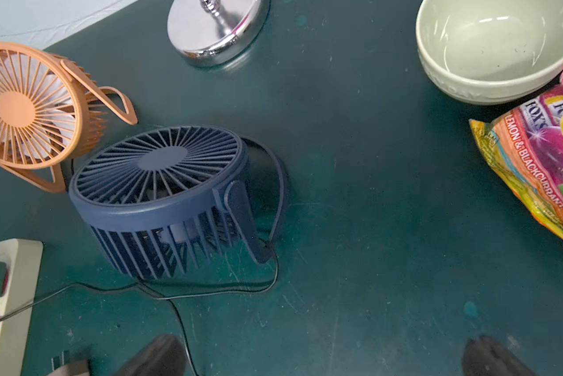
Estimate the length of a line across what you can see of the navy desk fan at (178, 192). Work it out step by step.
Actual size ≈ 13.9 cm
Opposite edges: (169, 127), (190, 268)
Size in pixels = sqrt((190 - 169)^2 + (268 - 127)^2) = 143 px
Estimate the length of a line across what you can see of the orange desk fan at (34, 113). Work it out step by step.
Actual size ≈ 13.9 cm
Opposite edges: (1, 166), (68, 60)
Size in pixels = sqrt((68 - 1)^2 + (166 - 60)^2) = 125 px
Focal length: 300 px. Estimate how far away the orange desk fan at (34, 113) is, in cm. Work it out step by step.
Depth = focal length * actual size / size in pixels = 300 * 13.9 / 125 = 33.4 cm
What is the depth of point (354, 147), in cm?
29.9
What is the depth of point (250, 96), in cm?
36.0
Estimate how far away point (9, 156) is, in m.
0.346
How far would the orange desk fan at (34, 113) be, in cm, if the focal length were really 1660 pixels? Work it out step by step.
Depth = focal length * actual size / size in pixels = 1660 * 13.9 / 125 = 184.6 cm
